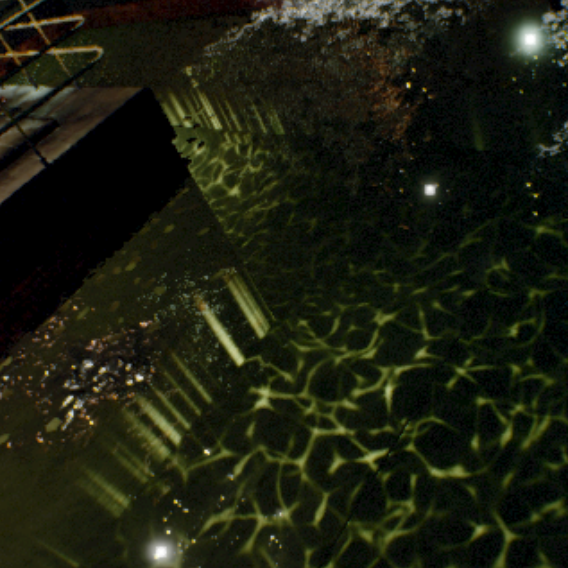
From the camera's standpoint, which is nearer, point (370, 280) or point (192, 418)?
point (192, 418)

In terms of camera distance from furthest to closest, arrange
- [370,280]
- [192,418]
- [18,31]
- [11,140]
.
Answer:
[18,31] > [370,280] > [192,418] > [11,140]

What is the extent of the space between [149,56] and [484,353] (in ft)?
36.8

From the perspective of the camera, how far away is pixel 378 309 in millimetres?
9472

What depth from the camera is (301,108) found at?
12544 millimetres

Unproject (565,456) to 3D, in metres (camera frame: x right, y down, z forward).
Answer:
(3.56, 2.16, 7.40)

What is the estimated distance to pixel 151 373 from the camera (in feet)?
25.3

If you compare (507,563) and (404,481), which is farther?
(404,481)

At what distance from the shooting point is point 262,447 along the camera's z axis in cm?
841

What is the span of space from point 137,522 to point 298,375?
3.05 metres

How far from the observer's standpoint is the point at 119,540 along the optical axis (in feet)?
25.4

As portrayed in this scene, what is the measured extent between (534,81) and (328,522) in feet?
23.6

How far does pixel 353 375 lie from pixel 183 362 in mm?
2629

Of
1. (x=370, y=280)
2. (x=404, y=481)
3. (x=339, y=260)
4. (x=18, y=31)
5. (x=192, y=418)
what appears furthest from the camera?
(x=18, y=31)

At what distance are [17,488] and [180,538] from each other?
2.30m

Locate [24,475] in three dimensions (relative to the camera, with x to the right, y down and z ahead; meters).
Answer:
(-3.00, 2.20, 6.69)

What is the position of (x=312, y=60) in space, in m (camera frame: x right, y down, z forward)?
(0.57, -4.50, 11.28)

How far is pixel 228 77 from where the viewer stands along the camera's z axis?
1331 cm

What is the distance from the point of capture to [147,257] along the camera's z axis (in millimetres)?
7224

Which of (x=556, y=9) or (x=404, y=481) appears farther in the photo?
(x=404, y=481)

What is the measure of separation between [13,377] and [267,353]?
3.88 metres

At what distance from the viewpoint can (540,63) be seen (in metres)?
8.56

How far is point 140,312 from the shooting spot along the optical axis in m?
7.35
